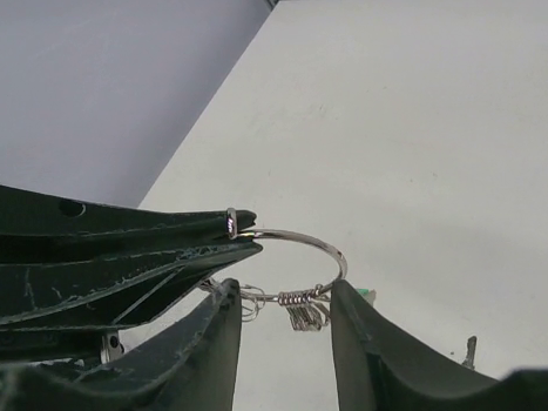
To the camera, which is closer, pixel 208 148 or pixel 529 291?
pixel 529 291

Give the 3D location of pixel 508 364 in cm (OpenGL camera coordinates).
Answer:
(20.9, -14.1, -38.8)

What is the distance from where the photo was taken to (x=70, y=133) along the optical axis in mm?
772

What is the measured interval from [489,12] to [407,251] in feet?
1.173

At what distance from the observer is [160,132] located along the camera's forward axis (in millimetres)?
884

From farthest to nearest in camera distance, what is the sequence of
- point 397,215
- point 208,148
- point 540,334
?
point 208,148, point 397,215, point 540,334

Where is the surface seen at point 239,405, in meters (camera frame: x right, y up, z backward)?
(-0.039, -0.230, -0.511)

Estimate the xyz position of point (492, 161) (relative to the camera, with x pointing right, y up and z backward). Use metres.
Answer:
(0.241, 0.049, -0.499)

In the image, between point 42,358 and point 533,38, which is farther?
point 533,38

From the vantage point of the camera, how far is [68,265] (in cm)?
17.3

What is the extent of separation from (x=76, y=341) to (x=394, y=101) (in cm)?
52.8

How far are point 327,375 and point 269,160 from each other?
34.0cm

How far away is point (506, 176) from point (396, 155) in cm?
13.8

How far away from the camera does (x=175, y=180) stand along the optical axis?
80.2 cm

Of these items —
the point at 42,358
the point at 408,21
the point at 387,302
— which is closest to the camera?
the point at 42,358

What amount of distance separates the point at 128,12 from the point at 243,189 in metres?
0.368

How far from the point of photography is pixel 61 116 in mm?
756

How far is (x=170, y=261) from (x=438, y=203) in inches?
15.36

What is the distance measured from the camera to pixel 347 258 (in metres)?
0.535

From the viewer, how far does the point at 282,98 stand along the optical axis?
0.760m

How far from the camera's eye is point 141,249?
192 mm

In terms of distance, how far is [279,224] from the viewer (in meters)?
0.620

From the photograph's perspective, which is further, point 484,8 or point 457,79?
point 484,8
